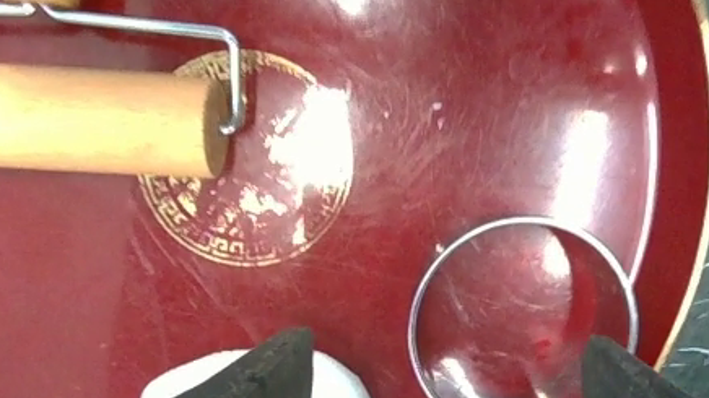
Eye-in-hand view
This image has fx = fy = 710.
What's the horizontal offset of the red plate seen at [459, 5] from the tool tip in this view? 0.4 cm to the right
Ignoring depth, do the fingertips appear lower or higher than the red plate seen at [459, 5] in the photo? lower
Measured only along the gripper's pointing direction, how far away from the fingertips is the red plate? 13.0 cm
